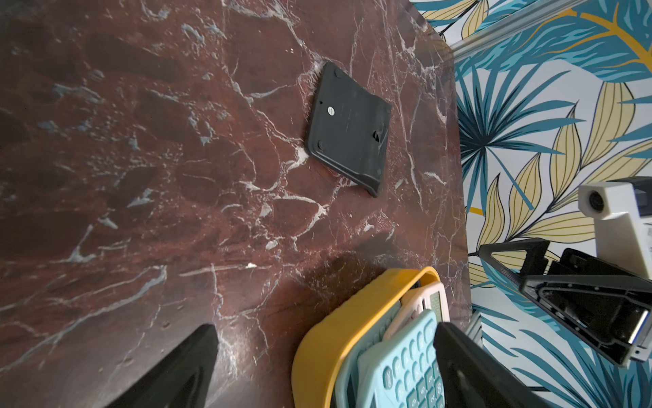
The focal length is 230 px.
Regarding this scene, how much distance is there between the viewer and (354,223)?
309 millimetres

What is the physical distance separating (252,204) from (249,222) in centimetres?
1.5

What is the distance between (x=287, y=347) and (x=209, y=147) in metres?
0.191

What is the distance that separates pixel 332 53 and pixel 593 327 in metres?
0.368

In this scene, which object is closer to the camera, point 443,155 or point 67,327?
point 67,327

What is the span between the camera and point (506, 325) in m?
0.650

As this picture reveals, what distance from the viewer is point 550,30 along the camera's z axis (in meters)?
0.550

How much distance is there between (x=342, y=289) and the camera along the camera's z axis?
28.7 centimetres

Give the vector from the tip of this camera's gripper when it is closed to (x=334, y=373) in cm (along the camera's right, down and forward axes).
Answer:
(0.7, 7.6, 8.6)

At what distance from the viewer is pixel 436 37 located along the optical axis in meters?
0.556

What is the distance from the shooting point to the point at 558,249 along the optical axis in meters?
0.560

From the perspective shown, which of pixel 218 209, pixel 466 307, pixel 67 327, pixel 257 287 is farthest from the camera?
pixel 466 307

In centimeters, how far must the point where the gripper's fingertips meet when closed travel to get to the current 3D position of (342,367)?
12.5

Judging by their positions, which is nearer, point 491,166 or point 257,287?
point 257,287

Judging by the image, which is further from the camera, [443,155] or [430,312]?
[443,155]

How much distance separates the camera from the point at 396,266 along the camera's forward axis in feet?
1.238

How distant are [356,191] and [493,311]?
0.656 meters

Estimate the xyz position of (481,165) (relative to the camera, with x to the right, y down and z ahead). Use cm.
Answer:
(45.7, -10.4, 66.8)

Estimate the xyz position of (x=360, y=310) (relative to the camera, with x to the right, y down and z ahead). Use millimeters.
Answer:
(37, 106, 240)

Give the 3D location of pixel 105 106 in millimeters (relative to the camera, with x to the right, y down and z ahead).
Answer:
(-140, -58, 145)

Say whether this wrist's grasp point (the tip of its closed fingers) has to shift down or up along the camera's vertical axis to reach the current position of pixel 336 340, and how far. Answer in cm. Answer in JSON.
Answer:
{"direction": "down", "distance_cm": 6.5}

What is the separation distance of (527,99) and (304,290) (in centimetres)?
72.3

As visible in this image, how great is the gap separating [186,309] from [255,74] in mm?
199

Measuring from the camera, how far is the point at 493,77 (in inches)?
25.04

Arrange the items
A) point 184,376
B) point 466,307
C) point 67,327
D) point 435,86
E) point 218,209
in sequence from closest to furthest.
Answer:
point 184,376 → point 67,327 → point 218,209 → point 435,86 → point 466,307

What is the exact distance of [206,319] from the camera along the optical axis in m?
0.179

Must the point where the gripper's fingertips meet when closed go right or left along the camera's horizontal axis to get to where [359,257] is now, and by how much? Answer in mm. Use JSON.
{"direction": "right", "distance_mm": 47}
